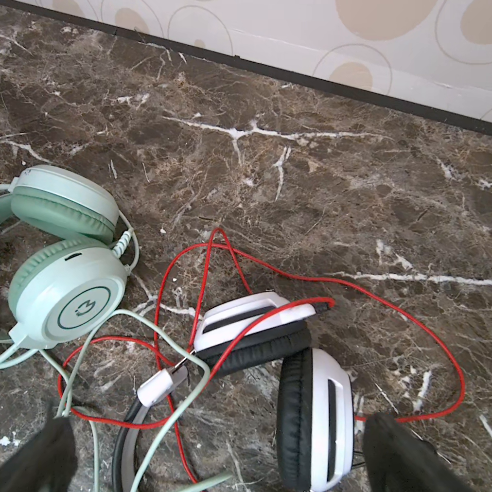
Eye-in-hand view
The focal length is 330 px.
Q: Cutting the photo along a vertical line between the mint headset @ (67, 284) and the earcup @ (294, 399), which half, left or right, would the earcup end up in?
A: right
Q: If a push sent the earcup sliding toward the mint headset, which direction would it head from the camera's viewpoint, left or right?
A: left
